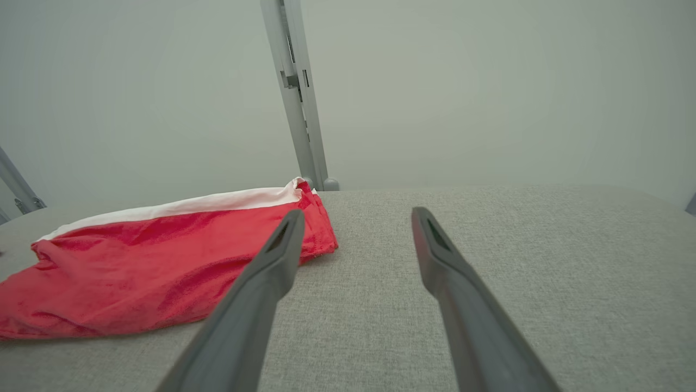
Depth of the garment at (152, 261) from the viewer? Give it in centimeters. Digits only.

25.2

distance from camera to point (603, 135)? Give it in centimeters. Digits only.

55.1

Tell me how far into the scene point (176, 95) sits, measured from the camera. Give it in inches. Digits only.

25.4

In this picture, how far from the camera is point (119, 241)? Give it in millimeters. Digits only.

272

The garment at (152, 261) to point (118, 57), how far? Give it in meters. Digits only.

0.646

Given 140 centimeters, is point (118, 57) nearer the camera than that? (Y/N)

Y

